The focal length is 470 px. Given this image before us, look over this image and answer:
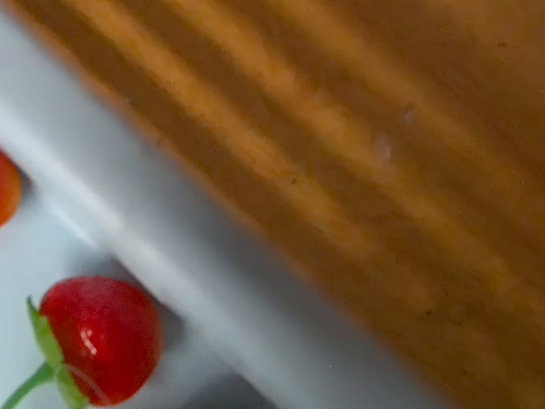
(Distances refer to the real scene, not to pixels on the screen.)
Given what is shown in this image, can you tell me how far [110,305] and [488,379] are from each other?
0.288ft

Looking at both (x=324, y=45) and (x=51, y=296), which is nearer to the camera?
(x=51, y=296)

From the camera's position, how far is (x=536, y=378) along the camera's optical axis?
12.5 cm

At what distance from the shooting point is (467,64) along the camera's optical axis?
0.438ft

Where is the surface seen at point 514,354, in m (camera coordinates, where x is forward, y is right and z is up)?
(0.124, 0.053, -0.033)

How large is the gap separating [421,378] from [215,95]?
0.252ft

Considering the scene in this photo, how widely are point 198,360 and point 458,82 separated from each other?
8.9 cm

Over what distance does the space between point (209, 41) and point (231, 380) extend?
0.244 feet

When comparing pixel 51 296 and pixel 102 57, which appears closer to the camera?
pixel 51 296

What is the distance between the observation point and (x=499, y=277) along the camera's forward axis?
0.127m

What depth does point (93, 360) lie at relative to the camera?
84 mm

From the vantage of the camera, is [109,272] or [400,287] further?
[400,287]

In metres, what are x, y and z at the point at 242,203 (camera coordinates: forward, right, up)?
(0.112, -0.008, 0.000)

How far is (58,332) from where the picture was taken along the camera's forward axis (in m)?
0.083

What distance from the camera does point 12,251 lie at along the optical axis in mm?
95

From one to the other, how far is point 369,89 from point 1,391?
108mm

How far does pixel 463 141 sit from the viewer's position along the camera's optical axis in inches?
5.12

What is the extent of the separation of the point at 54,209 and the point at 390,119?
8.2 centimetres

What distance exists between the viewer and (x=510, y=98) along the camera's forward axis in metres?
0.135

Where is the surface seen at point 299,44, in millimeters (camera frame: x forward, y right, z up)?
(123, 5, 36)

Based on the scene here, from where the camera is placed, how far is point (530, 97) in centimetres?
13.6
